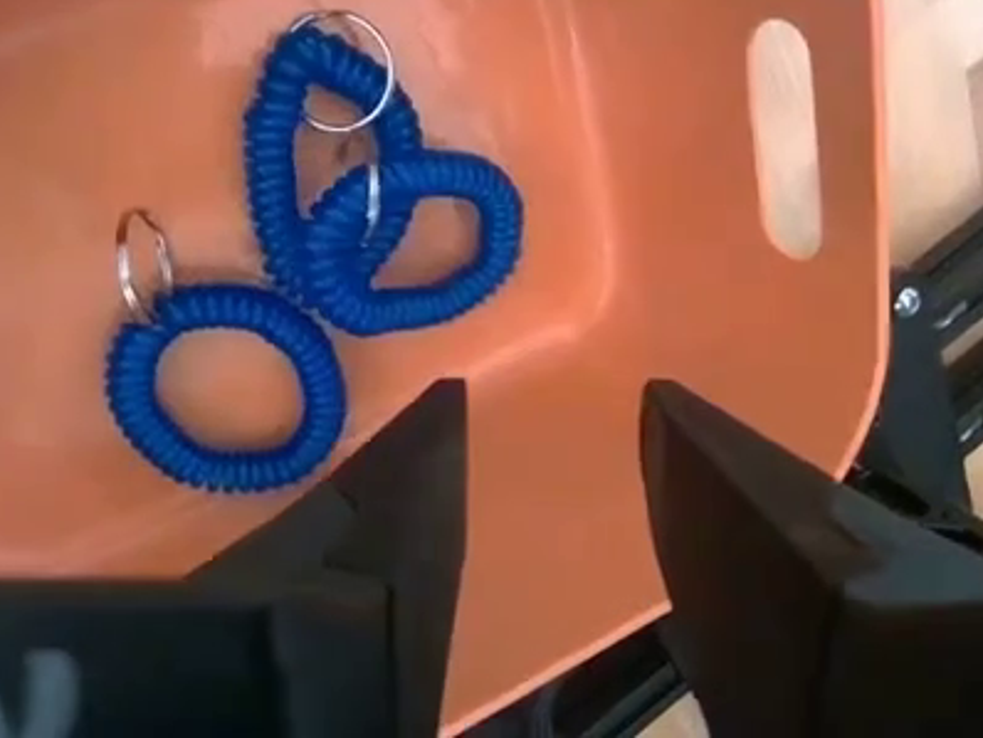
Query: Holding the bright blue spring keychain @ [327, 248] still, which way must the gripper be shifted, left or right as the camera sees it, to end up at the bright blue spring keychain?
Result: Left
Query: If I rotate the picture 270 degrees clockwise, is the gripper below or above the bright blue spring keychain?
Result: Above
